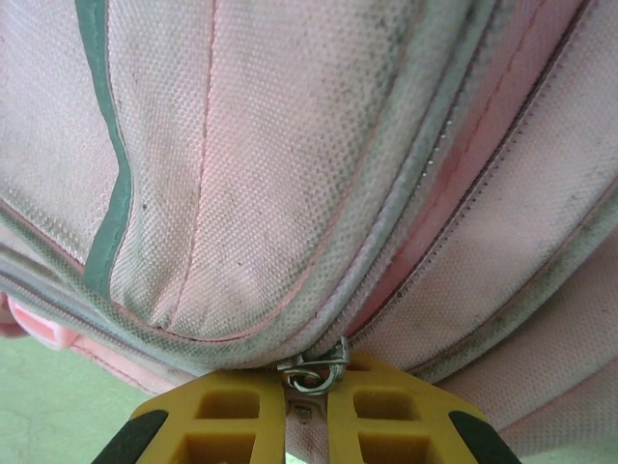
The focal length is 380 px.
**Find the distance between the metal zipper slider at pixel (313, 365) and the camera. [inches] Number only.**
3.1

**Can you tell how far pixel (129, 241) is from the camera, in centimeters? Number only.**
8.1

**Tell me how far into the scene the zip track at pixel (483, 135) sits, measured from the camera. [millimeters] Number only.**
68

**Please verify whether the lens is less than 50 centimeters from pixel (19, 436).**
yes

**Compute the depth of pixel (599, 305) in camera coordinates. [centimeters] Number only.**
8.0

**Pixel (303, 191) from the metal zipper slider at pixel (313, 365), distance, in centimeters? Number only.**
3.6

